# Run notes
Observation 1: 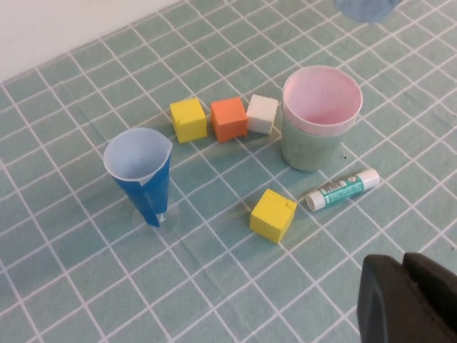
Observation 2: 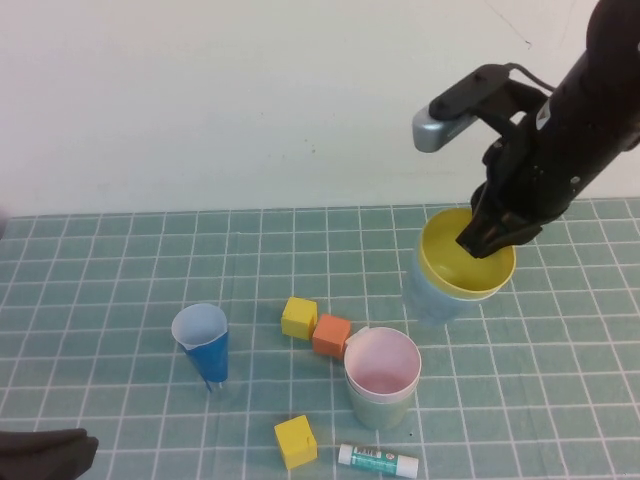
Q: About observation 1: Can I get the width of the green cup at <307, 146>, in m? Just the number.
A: 0.072
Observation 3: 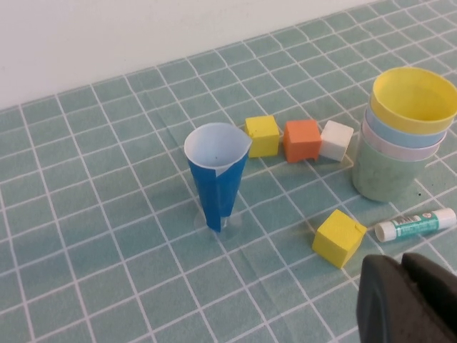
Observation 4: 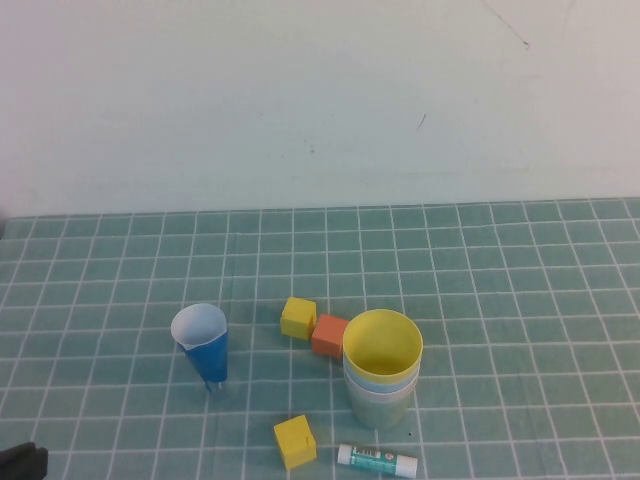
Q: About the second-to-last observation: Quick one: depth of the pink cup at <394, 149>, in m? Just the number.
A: 0.403
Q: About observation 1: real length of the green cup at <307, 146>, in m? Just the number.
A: 0.104
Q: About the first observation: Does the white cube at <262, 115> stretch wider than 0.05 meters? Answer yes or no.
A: No
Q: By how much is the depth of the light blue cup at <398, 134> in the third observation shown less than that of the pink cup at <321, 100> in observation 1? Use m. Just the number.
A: 0.078
